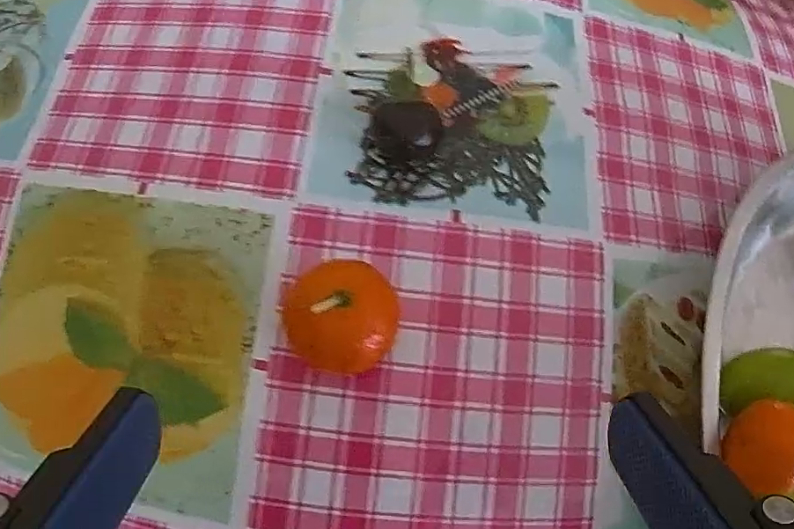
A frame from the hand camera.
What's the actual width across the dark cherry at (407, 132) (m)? Around 0.027 meters
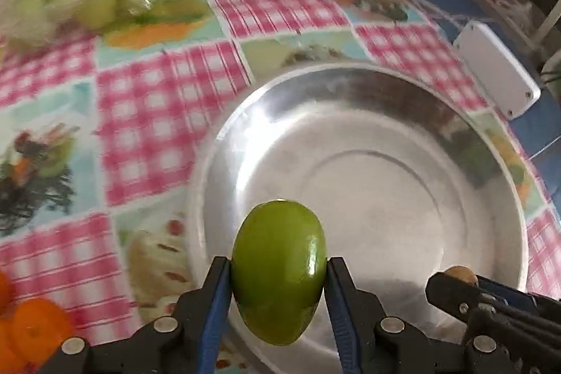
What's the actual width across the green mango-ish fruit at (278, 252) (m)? Around 0.033 meters
